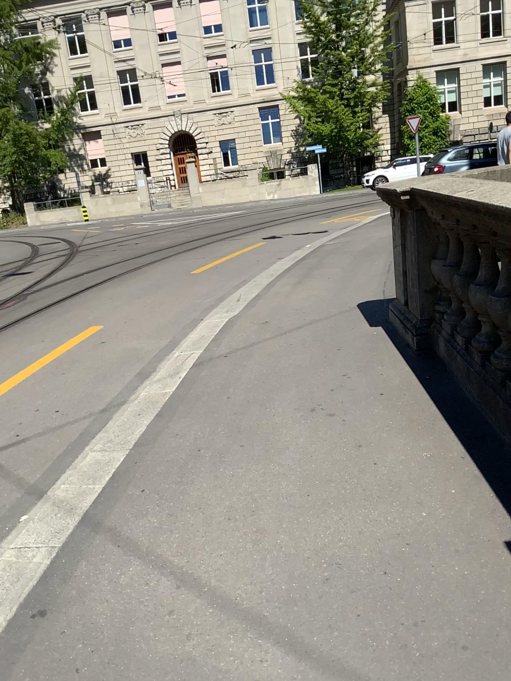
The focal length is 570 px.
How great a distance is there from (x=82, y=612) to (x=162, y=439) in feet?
3.93

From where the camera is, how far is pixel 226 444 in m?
2.90

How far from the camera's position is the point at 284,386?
3.51m

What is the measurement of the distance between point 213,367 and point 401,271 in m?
1.46

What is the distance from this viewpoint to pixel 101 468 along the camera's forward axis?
2832 mm

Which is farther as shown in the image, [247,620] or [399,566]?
[399,566]

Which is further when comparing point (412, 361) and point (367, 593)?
point (412, 361)

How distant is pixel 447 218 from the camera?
2934 millimetres

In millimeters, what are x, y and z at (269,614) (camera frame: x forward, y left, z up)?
(1766, -38, -860)

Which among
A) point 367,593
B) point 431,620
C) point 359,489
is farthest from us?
point 359,489

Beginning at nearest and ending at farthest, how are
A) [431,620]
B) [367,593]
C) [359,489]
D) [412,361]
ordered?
1. [431,620]
2. [367,593]
3. [359,489]
4. [412,361]

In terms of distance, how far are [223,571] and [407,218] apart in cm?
250

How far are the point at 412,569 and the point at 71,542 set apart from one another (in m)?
1.33

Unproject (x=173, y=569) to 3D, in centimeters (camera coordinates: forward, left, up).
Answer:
(204, 30, -83)

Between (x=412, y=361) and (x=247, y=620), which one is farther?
(x=412, y=361)

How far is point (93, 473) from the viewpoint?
9.15 feet

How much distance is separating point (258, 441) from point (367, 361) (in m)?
1.19

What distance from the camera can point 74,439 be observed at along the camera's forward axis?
136 inches

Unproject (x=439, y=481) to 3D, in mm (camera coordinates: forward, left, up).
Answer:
(2309, -744, -583)

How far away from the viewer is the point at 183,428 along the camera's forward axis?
313cm

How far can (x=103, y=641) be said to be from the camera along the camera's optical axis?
1.77 meters

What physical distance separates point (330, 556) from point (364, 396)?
1.37 m

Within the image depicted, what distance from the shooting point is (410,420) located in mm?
2893
